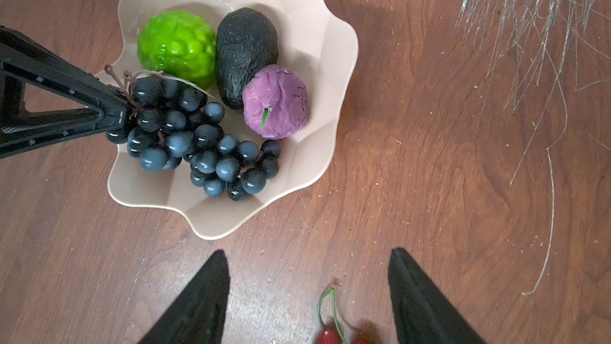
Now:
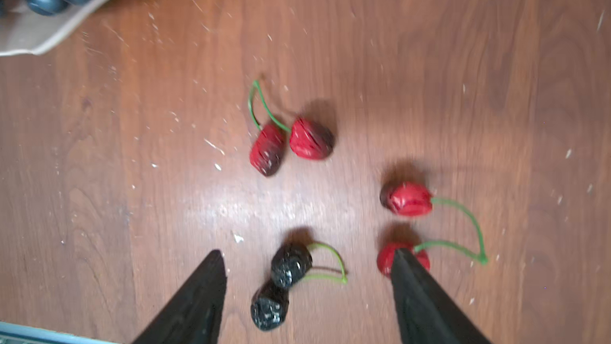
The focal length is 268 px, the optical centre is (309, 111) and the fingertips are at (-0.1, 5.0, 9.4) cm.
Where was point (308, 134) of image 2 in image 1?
out of view
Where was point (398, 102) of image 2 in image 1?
out of view
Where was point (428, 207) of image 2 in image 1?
out of view
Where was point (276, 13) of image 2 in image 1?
[362, 238]
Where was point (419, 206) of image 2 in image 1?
out of view
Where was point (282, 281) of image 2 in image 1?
out of view
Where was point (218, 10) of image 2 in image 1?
[318, 214]
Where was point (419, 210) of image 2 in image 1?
out of view
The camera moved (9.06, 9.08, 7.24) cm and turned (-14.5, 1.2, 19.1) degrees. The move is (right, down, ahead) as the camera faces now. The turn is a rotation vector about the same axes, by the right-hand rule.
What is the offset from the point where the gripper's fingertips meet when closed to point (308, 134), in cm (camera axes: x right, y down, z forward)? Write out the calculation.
Match in image 1: out of view, so can't triangulate
Depth by eye ~ 17.3 cm
Right of the camera = (x - centre x) * depth / focal length = (308 - 309) * 17.3 / 268 = -0.1 cm
Down from the camera = (y - centre y) * depth / focal length = (134 - 111) * 17.3 / 268 = 1.5 cm
From the fingertips = (right, down, depth) - fingertips = (-0.1, 1.5, 17.3) - (-0.1, 5.0, 9.4) = (0.0, -3.5, 7.9) cm
Between the fingers? no
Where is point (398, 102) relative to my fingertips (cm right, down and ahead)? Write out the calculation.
Match in image 1: out of view, so can't triangulate
Depth by eye ~ 18.5 cm
Right of the camera = (x - centre x) * depth / focal length = (398 - 309) * 18.5 / 268 = 6.1 cm
Down from the camera = (y - centre y) * depth / focal length = (102 - 111) * 18.5 / 268 = -0.6 cm
From the fingertips = (right, down, depth) - fingertips = (6.1, -0.6, 18.5) - (-0.1, 5.0, 9.4) = (6.2, -5.6, 9.1) cm
Between the fingers? no
